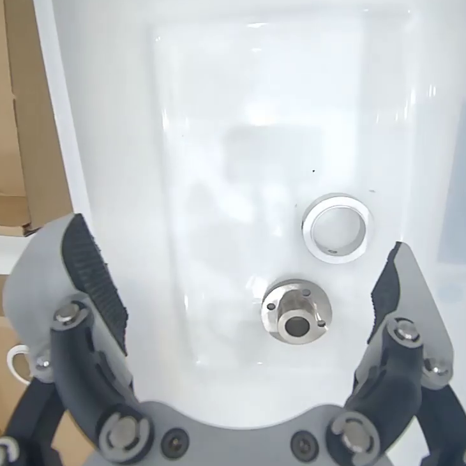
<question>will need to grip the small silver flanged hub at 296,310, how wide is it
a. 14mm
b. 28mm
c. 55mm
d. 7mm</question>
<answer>c</answer>
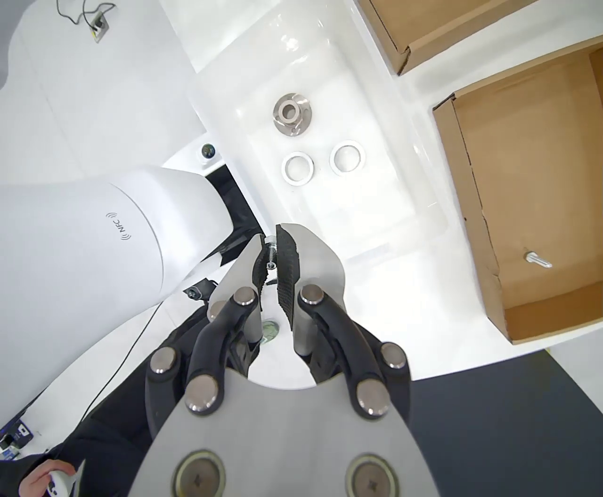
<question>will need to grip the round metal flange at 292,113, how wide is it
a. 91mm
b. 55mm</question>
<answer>b</answer>
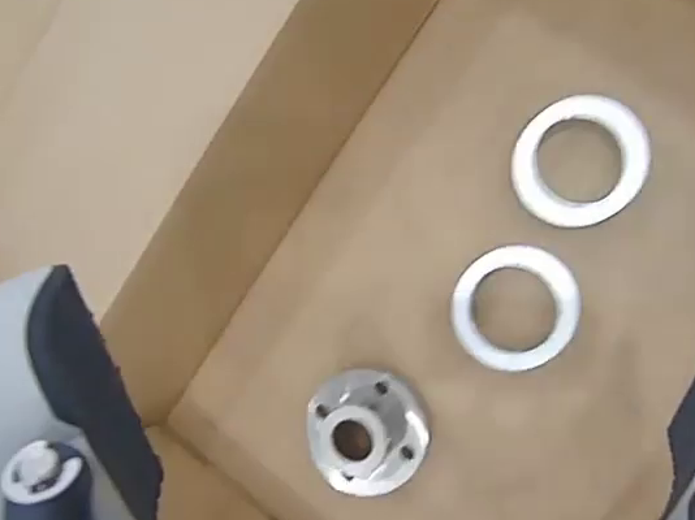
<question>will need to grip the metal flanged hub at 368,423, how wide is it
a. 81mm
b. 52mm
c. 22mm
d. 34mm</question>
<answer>b</answer>
